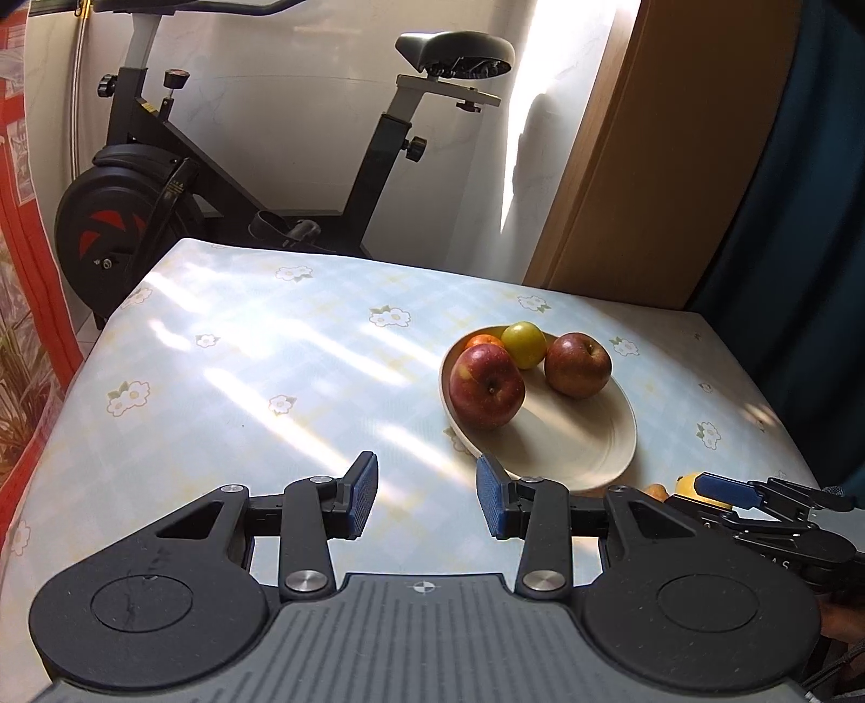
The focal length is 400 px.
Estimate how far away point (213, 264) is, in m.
0.44
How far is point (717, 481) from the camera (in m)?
0.23
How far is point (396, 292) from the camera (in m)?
0.47
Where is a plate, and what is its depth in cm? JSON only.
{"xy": [581, 445], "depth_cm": 34.2}
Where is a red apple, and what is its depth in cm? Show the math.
Position in the image: (485, 384)
Edges: (466, 349), (503, 424)
Apparent span = √((503 − 466)² + (424 − 349)²) = 84 px
Physical span ≈ 6.5 cm
Depth = focal length × physical span / apparent span = 400 × 6.5 / 84 = 31.0 cm
